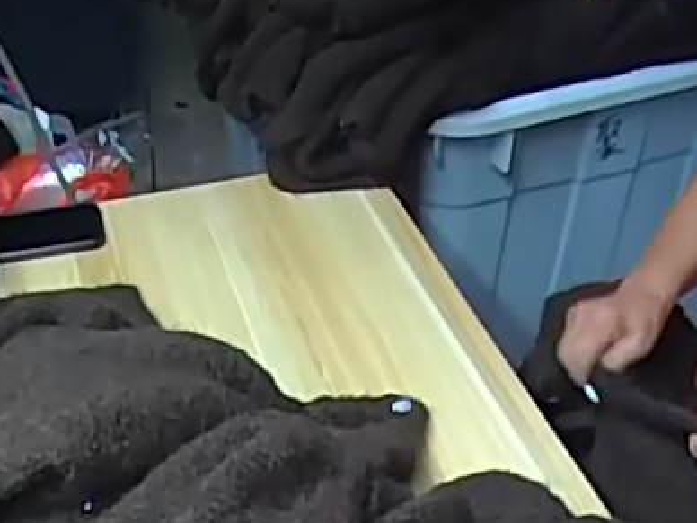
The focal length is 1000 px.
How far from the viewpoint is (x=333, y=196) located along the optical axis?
41.65 inches

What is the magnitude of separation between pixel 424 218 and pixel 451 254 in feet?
0.30

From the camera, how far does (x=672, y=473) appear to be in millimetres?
811

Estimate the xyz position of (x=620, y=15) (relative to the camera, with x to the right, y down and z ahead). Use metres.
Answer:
(0.301, -0.272, 1.166)

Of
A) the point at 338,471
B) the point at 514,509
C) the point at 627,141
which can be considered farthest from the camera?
the point at 627,141

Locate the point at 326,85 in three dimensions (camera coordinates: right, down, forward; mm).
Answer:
(-25, -186, 1080)

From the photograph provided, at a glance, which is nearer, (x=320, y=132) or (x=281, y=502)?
(x=281, y=502)

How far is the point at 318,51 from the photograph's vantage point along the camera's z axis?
42.23 inches

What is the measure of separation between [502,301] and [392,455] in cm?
73.3

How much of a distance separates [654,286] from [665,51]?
402 millimetres

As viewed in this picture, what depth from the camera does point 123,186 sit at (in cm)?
115.4

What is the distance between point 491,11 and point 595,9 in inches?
4.94

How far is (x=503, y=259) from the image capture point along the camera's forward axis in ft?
4.34

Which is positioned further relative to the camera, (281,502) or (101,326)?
(101,326)

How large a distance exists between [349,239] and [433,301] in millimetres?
113

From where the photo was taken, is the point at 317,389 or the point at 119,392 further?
the point at 317,389

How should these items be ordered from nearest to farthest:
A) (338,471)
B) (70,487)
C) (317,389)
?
(70,487) < (338,471) < (317,389)

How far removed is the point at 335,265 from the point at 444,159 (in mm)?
237

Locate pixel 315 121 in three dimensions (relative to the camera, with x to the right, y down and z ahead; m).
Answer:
(-0.036, -0.148, 1.081)

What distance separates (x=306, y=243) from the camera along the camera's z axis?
0.97m

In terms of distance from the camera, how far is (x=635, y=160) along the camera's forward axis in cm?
131.4

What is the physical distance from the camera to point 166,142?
1226 millimetres

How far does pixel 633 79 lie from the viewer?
1185 mm
